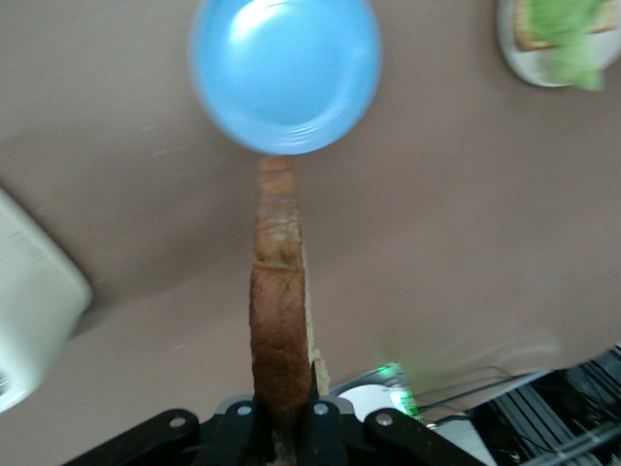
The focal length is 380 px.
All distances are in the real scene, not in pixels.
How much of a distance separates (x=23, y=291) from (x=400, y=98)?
1.556 feet

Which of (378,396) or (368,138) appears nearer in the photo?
(368,138)

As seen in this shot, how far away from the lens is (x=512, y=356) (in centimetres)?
77.1

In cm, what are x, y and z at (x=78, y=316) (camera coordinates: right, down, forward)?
(-29.1, 9.8, 46.1)

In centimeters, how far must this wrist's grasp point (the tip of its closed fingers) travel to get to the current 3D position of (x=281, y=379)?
5.4

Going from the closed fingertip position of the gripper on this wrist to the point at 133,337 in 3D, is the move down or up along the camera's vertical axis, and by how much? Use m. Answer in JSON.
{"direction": "down", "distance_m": 0.086}

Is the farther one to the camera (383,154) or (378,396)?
(378,396)

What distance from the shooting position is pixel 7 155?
409 millimetres

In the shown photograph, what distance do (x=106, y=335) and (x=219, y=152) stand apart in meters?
0.32

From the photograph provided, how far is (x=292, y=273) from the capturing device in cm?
11.9

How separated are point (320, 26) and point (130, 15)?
0.20 m

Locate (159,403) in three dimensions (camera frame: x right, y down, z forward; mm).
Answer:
(-258, 278, 625)

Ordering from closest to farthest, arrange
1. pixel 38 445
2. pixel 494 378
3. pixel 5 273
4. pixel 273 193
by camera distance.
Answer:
pixel 273 193, pixel 5 273, pixel 38 445, pixel 494 378

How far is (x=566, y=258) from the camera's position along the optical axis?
668mm

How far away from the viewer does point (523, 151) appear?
54.7cm

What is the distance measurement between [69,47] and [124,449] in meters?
0.42

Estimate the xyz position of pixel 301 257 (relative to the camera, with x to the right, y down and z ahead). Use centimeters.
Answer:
(-0.4, 0.7, 12.3)

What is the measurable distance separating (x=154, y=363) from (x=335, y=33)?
1.742 ft

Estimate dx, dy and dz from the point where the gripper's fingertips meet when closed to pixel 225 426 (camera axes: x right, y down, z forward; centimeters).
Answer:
(-1.5, -0.8, -5.8)

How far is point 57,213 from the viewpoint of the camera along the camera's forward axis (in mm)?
448

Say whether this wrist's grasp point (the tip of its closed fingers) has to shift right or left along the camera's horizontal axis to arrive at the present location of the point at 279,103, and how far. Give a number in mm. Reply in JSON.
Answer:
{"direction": "left", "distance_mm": 29}

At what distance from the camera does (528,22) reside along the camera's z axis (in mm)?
439

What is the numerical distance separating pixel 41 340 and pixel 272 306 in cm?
37.9

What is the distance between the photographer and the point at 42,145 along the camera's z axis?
41.1 centimetres

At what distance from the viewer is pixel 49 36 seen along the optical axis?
369 millimetres

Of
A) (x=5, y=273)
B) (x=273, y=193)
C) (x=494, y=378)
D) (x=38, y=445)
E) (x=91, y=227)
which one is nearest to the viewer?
(x=273, y=193)

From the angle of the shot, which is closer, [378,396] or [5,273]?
[5,273]
